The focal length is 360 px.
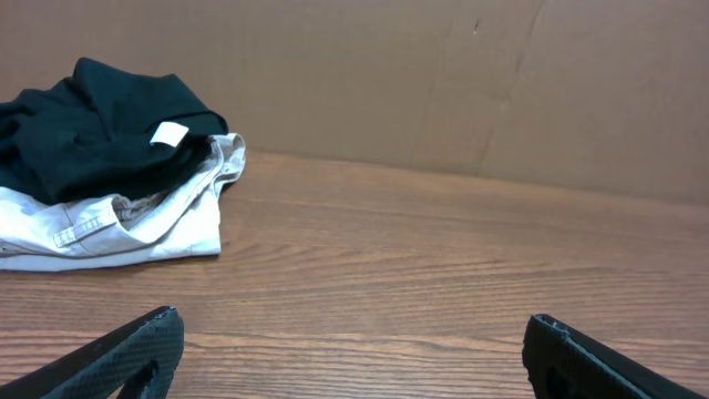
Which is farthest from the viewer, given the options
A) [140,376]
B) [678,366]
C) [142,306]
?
[678,366]

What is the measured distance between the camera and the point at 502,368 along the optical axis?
12.16 inches

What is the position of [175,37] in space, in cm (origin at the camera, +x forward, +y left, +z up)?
(50.5, 25.7, 23.1)

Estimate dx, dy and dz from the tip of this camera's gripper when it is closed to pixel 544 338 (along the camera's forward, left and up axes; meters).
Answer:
(-0.009, -0.046, 0.000)

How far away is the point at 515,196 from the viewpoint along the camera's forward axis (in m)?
0.642

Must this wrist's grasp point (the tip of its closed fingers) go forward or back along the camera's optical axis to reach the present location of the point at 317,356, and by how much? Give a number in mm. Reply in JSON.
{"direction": "forward", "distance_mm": 189}

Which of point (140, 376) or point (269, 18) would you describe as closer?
point (140, 376)

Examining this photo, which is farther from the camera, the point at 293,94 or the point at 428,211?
the point at 293,94

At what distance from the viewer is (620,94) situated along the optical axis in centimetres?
66.3

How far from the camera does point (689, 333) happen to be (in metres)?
0.400

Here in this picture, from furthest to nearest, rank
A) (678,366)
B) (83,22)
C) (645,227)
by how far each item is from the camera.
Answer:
(645,227), (83,22), (678,366)

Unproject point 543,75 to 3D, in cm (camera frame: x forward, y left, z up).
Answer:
(62.4, -32.6, 21.7)

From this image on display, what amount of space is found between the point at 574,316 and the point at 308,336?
29.0 cm

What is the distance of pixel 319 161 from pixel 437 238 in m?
0.249

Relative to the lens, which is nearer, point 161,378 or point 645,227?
point 161,378

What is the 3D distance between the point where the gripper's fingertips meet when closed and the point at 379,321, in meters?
0.246

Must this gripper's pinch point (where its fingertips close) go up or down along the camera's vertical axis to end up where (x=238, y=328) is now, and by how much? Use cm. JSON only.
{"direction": "down", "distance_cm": 7.1}

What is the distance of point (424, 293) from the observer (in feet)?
1.224

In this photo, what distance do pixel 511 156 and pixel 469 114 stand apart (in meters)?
0.135

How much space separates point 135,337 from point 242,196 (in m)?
0.405

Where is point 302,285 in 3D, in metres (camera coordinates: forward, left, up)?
(0.349, 0.052, -0.082)

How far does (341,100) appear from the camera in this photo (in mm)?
588

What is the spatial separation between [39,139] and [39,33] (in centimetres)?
30.9

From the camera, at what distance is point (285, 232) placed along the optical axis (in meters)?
0.419

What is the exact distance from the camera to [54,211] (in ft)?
0.965

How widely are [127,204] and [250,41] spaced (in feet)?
1.015

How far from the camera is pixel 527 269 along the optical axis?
0.448m
